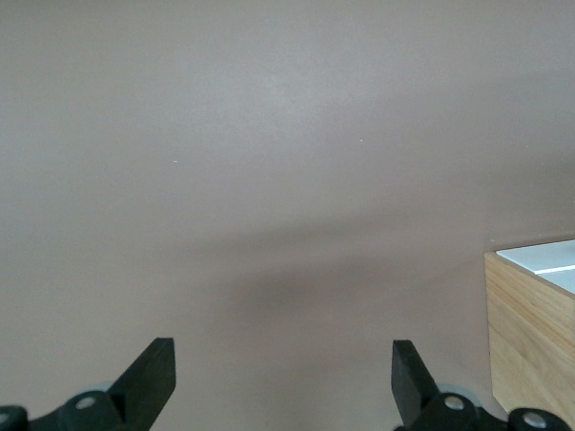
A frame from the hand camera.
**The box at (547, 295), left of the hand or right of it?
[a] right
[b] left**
a

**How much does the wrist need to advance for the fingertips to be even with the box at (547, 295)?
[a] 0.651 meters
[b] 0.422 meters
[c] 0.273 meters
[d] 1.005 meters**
c

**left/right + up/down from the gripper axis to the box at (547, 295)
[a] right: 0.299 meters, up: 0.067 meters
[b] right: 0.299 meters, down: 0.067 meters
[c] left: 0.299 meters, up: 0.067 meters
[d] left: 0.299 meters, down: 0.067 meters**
b

